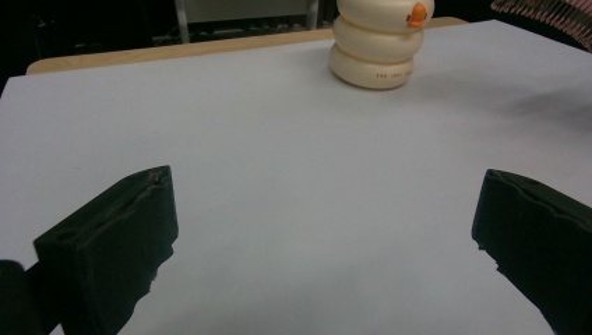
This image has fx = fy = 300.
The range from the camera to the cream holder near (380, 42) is 0.314 m.
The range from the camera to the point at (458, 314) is 0.167 m.
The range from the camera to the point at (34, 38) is 1.182 m.
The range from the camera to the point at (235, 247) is 0.188 m.
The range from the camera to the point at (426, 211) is 0.221 m.
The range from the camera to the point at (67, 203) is 0.204 m.
